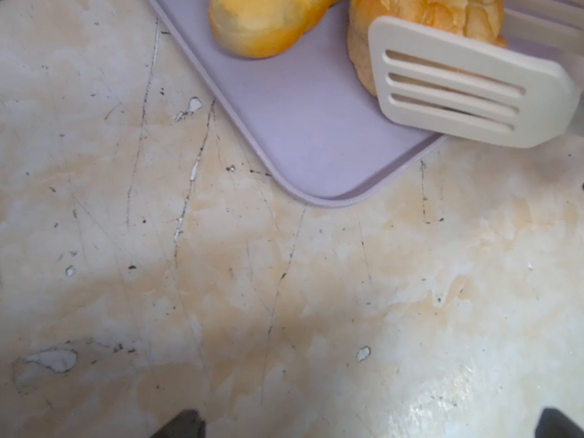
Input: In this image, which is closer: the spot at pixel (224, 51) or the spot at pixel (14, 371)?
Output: spot at pixel (14, 371)
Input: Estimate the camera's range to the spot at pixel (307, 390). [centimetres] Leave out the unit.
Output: 15.5
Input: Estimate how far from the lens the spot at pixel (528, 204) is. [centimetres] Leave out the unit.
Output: 18.5
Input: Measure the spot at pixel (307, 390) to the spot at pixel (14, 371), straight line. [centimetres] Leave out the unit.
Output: 11.2
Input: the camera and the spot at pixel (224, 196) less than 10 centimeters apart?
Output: No.
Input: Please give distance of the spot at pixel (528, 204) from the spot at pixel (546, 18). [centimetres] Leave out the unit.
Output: 9.8
